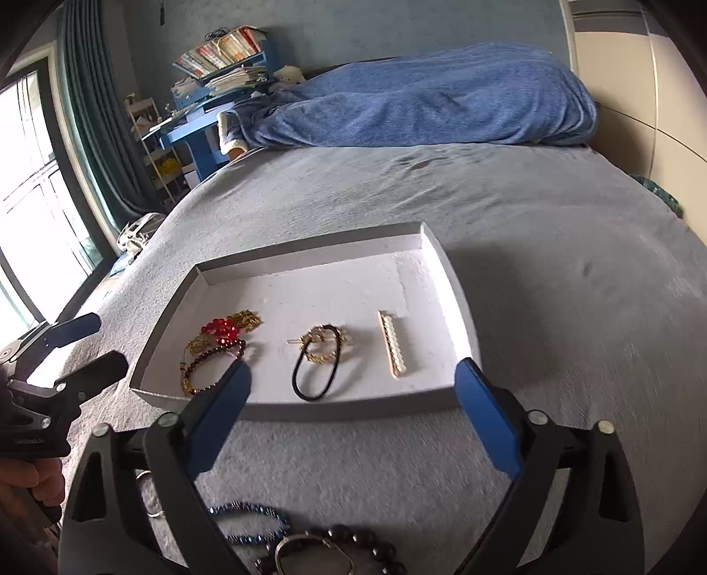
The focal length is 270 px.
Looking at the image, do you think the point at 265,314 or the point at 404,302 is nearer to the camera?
the point at 404,302

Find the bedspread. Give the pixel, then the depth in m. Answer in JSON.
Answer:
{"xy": [552, 309], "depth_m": 0.204}

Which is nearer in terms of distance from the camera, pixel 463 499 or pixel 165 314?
pixel 463 499

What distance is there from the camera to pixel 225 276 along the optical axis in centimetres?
32.5

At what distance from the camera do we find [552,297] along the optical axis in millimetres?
213

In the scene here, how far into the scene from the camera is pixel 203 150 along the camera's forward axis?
5.107 feet

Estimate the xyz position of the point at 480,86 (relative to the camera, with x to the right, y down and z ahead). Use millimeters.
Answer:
(431, -676, 633)

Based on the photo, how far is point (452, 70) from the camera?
0.693 metres

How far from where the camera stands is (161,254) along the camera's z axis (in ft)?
1.460

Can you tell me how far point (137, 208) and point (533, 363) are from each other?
2142 mm

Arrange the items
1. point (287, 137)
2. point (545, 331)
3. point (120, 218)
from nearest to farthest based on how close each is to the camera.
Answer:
point (545, 331) < point (287, 137) < point (120, 218)

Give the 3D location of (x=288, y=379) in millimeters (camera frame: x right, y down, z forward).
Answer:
(-50, 72, 208)

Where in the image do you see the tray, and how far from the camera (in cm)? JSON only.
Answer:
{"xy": [283, 408], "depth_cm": 15.9}

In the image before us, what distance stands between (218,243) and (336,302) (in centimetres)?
28.7

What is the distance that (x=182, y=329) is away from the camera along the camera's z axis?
0.269 m

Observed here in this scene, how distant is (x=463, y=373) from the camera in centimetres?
10.3

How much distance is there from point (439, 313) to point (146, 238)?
1622mm

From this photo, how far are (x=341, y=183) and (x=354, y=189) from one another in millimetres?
54

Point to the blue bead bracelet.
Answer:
(249, 521)

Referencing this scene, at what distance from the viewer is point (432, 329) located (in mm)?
217
